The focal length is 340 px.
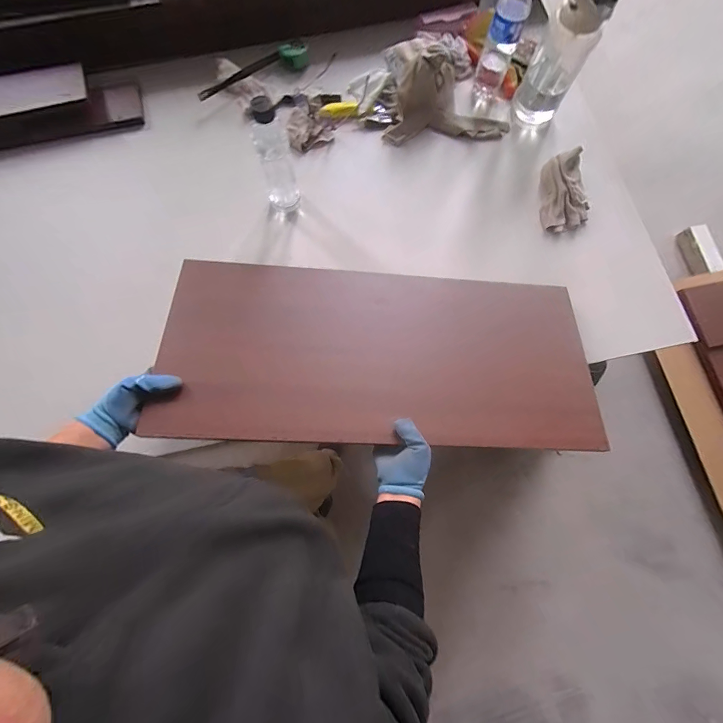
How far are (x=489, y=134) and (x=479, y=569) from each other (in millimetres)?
1613

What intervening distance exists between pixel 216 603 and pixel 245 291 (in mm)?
479

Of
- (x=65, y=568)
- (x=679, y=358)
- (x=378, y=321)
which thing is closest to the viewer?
(x=65, y=568)

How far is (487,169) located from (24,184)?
115.3 cm

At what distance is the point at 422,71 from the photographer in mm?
755

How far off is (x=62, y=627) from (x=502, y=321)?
0.680m

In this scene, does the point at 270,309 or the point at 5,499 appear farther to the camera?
the point at 270,309

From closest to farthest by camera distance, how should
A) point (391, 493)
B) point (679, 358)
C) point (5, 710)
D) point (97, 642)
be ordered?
point (5, 710) → point (97, 642) → point (391, 493) → point (679, 358)

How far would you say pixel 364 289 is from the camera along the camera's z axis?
62.8 cm

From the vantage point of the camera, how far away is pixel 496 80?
0.843m

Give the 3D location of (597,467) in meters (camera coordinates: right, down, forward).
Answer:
(1.016, 0.458, 1.455)

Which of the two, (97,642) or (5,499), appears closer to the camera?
(97,642)

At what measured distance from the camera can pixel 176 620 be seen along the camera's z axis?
0.196 m

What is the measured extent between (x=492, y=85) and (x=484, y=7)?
0.233 metres

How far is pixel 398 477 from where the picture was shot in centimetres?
49.8

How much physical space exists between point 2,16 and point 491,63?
1.079m

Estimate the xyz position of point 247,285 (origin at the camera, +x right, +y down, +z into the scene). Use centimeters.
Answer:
(-20.1, -13.3, 59.3)

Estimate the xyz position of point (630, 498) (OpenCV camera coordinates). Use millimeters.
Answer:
(1097, 559, 1377)

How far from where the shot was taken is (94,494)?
0.252 m

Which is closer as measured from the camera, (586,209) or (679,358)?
(586,209)

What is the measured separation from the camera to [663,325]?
70.1 cm

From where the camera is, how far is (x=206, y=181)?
88.5 centimetres

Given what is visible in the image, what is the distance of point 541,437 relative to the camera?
565mm
